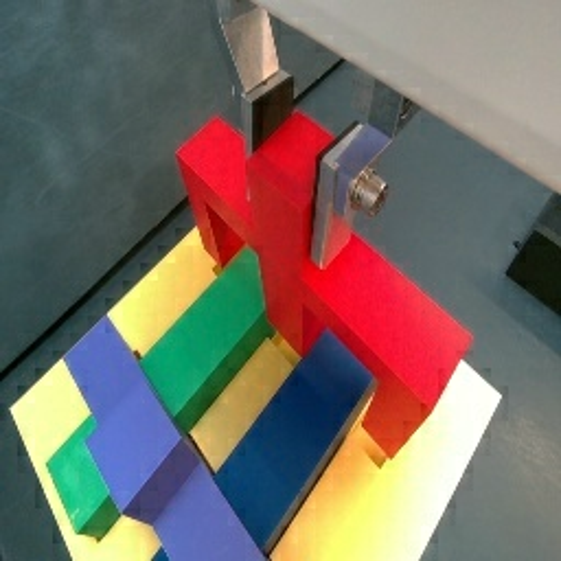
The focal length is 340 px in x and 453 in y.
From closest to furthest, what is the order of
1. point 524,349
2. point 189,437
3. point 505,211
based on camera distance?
1. point 189,437
2. point 524,349
3. point 505,211

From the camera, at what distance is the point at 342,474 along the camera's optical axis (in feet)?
0.664

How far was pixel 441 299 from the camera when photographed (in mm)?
306

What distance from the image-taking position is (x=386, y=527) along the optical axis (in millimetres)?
189

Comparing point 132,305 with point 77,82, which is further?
point 77,82

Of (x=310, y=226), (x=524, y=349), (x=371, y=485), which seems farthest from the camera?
(x=524, y=349)

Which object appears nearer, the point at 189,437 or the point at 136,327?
the point at 189,437

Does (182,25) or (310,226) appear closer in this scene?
(310,226)

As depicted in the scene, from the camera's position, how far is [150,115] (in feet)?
1.125

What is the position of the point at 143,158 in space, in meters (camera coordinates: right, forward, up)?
(-0.131, 0.343, 0.093)

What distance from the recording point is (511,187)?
0.354 meters

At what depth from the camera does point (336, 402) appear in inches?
7.60

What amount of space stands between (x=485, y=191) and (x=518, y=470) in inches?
8.21

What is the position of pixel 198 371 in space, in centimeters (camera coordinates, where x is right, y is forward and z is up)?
(-4.5, 20.5, -4.0)

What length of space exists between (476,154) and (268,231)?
0.333 metres

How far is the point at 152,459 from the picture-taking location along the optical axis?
0.462ft

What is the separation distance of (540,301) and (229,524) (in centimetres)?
29.9

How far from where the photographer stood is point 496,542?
22.7cm

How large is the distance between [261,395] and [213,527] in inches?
2.96

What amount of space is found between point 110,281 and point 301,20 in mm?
316

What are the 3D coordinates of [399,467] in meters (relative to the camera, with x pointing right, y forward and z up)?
(0.074, 0.201, -0.082)

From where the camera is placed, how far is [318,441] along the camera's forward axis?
0.608 feet

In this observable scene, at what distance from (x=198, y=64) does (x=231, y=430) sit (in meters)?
0.290
